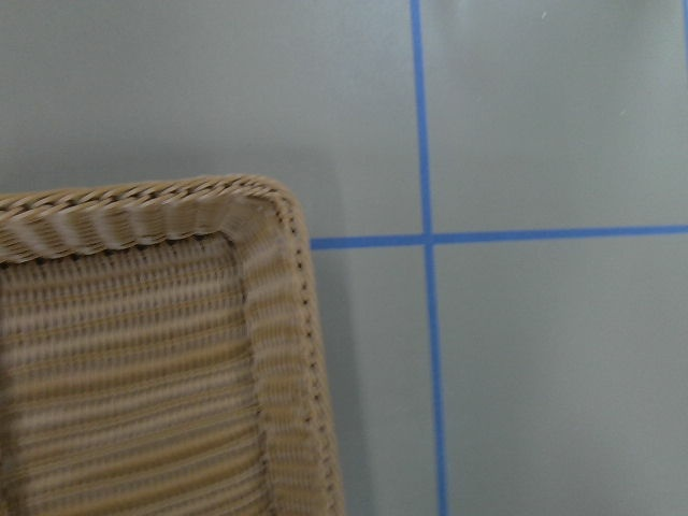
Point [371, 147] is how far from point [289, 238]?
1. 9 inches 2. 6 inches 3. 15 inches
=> 2. 6 inches
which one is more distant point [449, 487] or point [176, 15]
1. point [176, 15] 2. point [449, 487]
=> 2. point [449, 487]
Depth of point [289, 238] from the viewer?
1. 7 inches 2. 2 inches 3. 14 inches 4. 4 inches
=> 3. 14 inches
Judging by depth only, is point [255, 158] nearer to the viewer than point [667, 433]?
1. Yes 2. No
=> 1. Yes
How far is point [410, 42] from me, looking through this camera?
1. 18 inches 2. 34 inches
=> 1. 18 inches
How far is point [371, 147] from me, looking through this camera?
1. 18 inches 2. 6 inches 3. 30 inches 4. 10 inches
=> 1. 18 inches
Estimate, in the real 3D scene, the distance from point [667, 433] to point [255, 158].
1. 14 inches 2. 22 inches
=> 2. 22 inches
